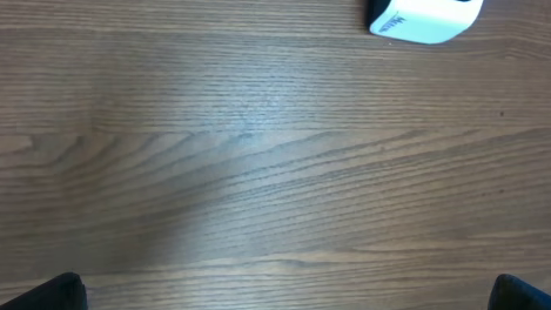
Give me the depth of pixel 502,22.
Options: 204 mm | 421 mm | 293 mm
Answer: 421 mm
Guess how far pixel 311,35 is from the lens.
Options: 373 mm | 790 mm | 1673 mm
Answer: 373 mm
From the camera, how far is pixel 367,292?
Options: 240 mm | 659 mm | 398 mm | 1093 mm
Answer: 398 mm
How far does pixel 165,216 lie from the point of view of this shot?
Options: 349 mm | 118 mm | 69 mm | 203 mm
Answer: 349 mm
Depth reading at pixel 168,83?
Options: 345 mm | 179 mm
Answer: 345 mm
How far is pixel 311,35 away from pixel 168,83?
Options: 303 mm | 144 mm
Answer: 144 mm
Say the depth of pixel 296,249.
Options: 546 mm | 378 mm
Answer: 378 mm
